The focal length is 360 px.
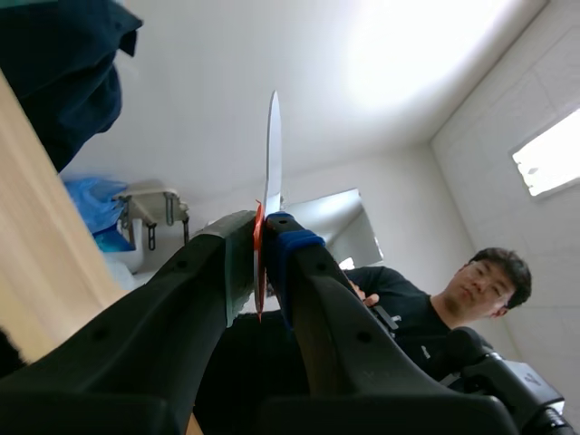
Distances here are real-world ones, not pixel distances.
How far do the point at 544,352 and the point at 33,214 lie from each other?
99.82 inches

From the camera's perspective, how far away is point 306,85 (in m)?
1.607

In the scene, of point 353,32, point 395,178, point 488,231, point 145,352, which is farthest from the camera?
point 395,178

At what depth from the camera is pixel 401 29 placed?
1.409 metres

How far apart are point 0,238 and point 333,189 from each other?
91.16 inches

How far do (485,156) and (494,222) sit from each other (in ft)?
1.358

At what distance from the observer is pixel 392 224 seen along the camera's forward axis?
2.534 m

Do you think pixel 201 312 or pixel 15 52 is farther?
pixel 15 52

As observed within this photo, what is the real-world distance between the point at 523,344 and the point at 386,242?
1057 millimetres

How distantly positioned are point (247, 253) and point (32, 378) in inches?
2.66

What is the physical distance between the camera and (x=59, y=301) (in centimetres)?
42.2

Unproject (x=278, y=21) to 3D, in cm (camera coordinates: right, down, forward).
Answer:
(-5.9, -67.6, 122.3)

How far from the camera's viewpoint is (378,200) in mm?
2567

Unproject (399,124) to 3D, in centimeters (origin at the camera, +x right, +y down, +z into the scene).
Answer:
(64.8, -56.9, 221.3)

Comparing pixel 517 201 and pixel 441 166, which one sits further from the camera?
pixel 441 166

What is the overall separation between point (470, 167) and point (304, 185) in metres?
1.115

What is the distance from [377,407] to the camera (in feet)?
0.140

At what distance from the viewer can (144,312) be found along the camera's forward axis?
0.224ft

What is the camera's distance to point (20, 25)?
1.502ft

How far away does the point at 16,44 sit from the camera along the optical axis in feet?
1.521

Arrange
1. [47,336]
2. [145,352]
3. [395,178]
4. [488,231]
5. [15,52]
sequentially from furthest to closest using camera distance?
1. [395,178]
2. [488,231]
3. [15,52]
4. [47,336]
5. [145,352]

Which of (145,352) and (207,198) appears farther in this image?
(207,198)

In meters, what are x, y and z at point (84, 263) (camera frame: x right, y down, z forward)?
(-0.303, 0.069, 0.505)
